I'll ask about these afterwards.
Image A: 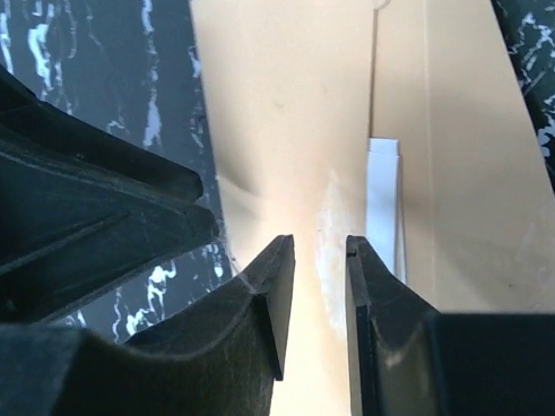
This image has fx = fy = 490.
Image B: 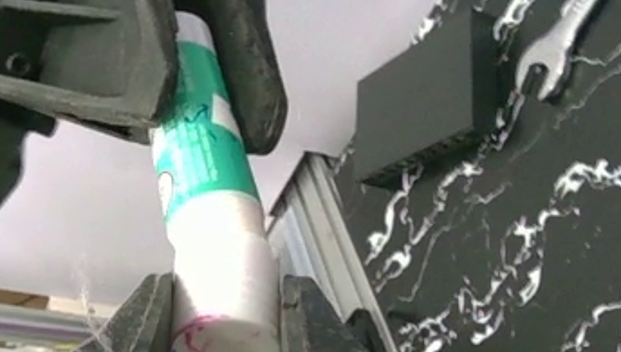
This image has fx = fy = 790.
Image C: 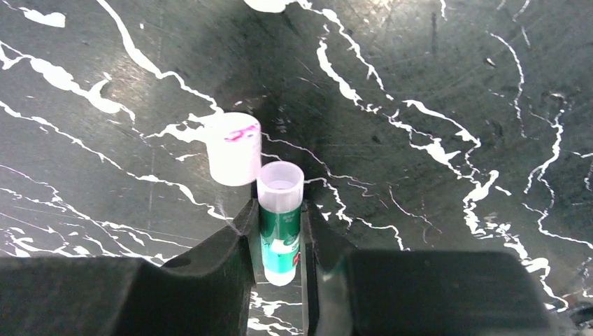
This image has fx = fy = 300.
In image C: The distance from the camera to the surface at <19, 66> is 10 centimetres.
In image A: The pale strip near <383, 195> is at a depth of 17 centimetres.
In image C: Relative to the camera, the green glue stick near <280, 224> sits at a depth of 13 centimetres.
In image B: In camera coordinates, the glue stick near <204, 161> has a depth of 15 centimetres.
